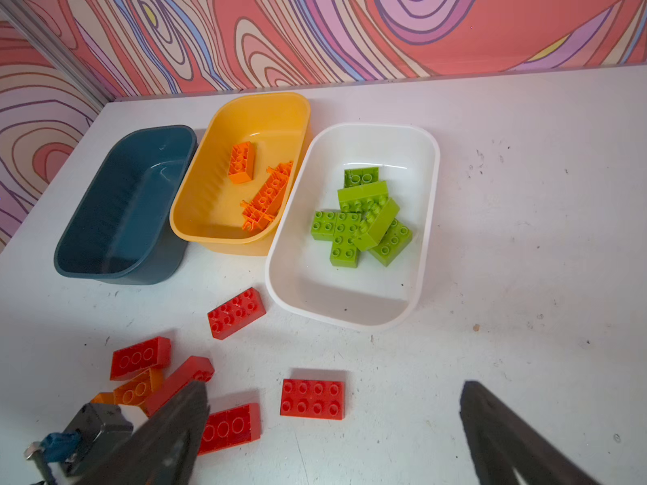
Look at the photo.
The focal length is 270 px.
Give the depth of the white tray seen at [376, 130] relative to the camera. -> 35.4cm.
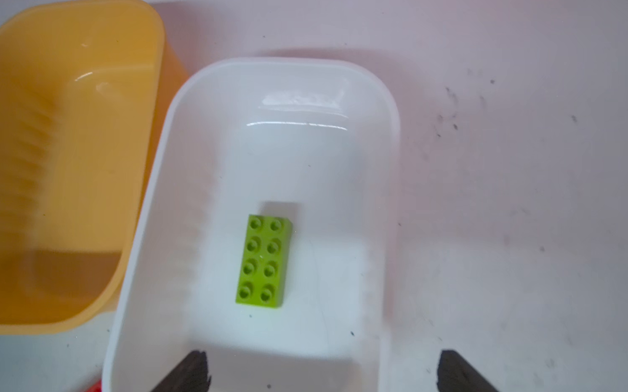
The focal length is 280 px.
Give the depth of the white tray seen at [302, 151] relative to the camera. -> 25.1cm.
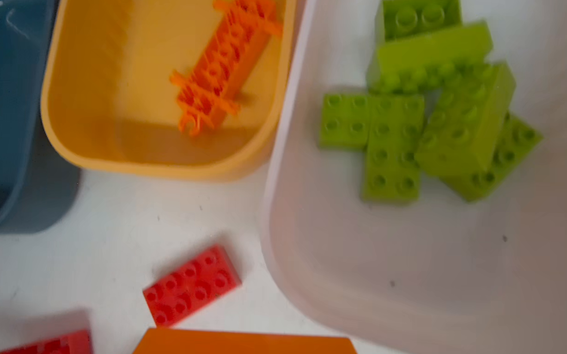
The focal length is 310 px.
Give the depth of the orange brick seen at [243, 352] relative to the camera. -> 8.0cm.
